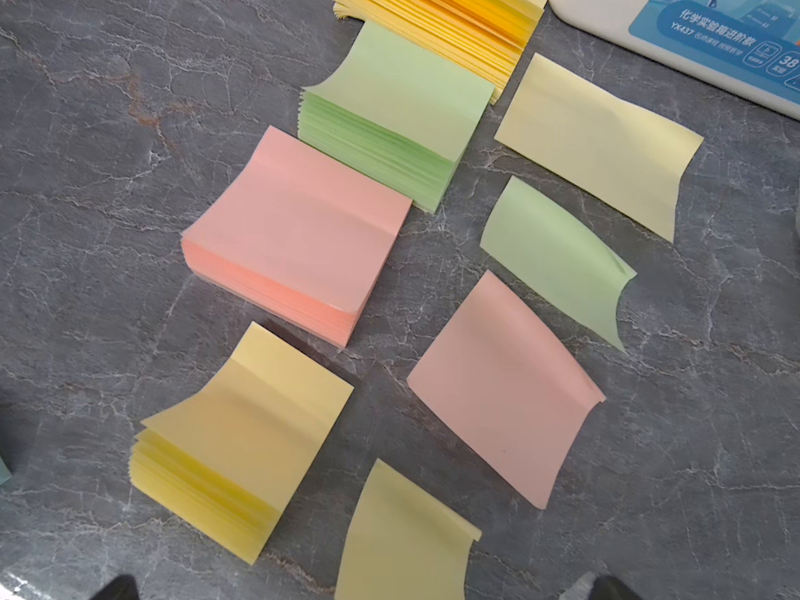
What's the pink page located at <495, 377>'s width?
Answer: about 0.076 m
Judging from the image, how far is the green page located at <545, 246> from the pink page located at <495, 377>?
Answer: about 0.071 m
